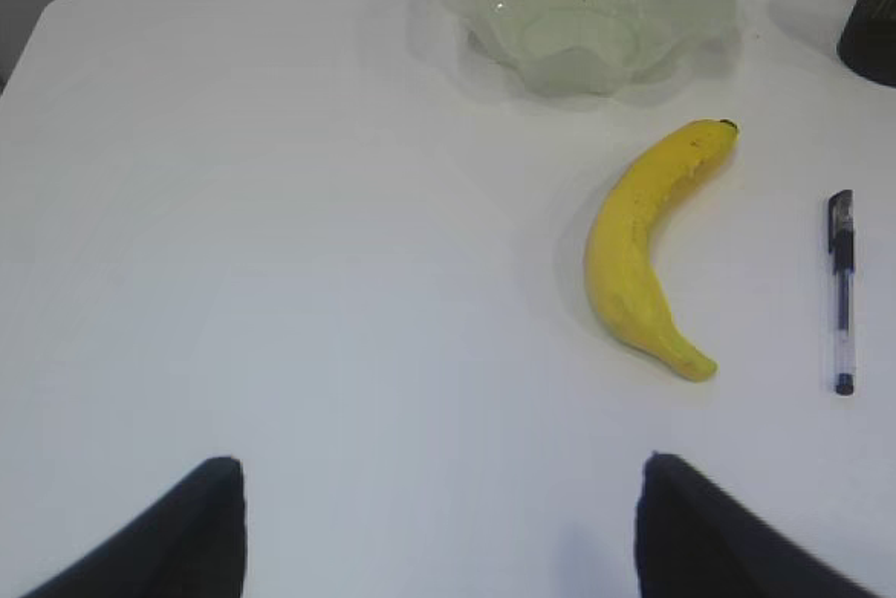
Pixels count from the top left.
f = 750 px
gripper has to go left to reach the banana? no
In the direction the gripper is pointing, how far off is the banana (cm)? 27.4cm from the fingertips.
